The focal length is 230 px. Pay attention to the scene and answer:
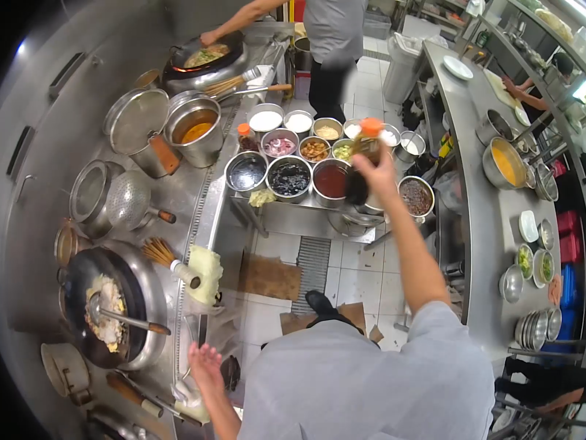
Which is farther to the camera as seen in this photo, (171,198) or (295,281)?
(295,281)

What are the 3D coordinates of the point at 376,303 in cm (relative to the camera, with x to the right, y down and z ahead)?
(58.5, 59.7, 144.6)

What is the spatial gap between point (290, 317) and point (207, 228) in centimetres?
94.0

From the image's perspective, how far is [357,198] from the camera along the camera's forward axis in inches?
19.27

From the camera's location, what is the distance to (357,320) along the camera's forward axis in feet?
4.66

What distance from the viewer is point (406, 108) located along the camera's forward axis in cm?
165.6

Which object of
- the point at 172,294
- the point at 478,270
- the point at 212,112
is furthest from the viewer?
the point at 212,112

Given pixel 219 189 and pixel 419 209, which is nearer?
pixel 419 209

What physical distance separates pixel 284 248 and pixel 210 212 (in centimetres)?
87.7

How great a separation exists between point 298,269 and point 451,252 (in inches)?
39.17

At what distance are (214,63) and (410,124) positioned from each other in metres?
1.59

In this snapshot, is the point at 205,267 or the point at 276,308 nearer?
the point at 205,267

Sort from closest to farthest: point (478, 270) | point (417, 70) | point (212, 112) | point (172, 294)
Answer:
point (478, 270) → point (172, 294) → point (212, 112) → point (417, 70)

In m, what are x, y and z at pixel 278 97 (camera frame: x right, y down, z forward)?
(-0.131, -0.911, 1.510)

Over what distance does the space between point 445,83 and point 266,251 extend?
5.449 feet

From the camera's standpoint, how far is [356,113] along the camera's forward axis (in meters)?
2.01

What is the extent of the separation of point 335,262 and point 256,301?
2.045ft

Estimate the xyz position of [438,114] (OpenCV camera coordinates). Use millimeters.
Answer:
(1005, -760, 1209)

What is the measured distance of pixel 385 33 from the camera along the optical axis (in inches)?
99.82

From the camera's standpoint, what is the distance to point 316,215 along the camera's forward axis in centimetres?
140.1

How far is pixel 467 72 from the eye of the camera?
92.5 cm

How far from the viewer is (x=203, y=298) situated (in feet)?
2.26

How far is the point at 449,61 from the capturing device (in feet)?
3.11
